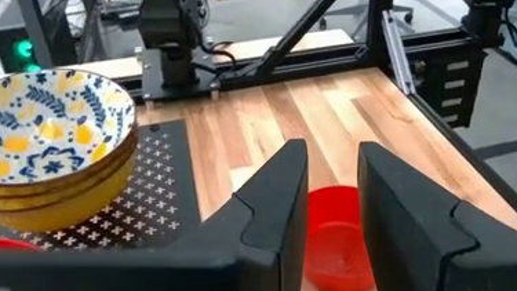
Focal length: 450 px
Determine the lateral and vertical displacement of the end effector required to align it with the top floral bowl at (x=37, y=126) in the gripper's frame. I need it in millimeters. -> The in-plane displacement from the gripper axis to the top floral bowl at (x=37, y=126) amounts to 217 mm left and 93 mm down.
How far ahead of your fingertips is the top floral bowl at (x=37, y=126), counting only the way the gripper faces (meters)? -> For the fingertips to be even with the top floral bowl at (x=37, y=126), the arm must advance 0.220 m.
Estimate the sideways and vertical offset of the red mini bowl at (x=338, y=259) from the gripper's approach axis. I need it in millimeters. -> To center the red mini bowl at (x=338, y=259) on the tool axis, the gripper moves 31 mm right and 283 mm down.
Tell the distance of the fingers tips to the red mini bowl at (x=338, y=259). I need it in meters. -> The distance separating the red mini bowl at (x=338, y=259) from the fingertips is 0.407 m.
